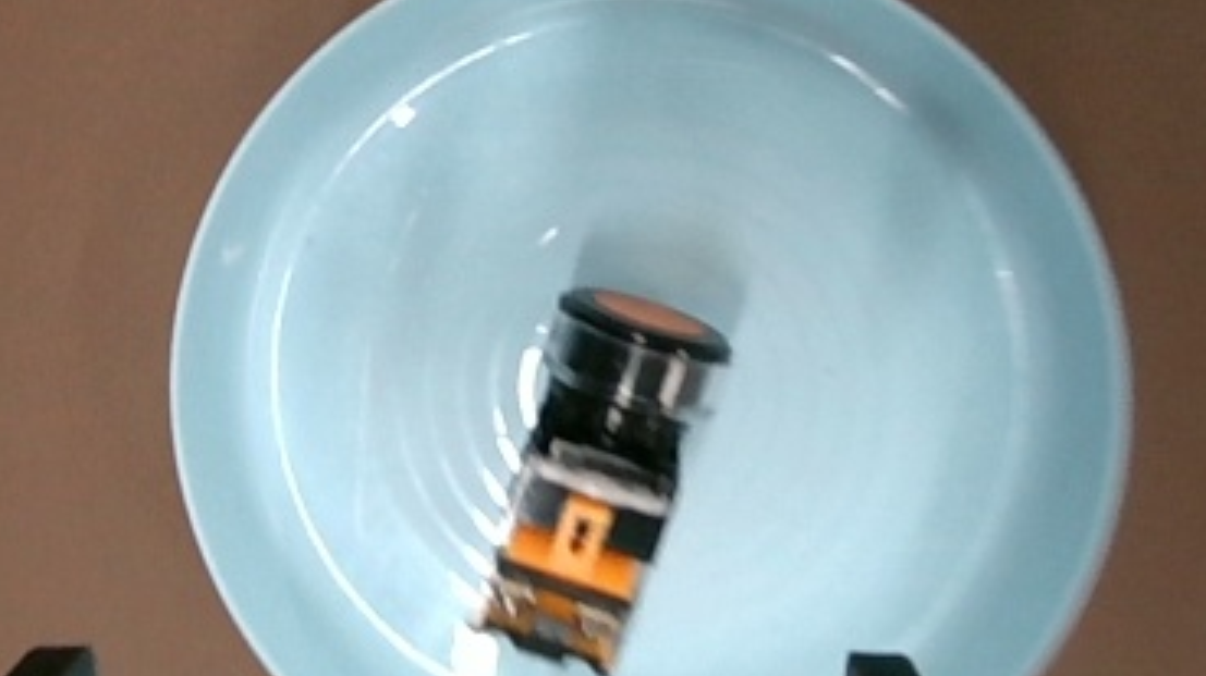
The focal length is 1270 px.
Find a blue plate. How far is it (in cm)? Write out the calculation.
Location: (331, 331)
Endpoints: (243, 635), (1051, 147)
Apparent span = sqrt((1051 - 243)^2 + (635 - 147)^2) = 944 px
Physical span ≈ 18.5 cm
Distance from the camera = focal length * physical span / apparent span = 1270 * 18.5 / 944 = 24.9 cm
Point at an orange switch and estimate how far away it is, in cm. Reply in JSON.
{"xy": [609, 478], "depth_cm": 23.0}
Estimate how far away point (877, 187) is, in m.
0.25
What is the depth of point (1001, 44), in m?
0.25
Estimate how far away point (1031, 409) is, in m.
0.25
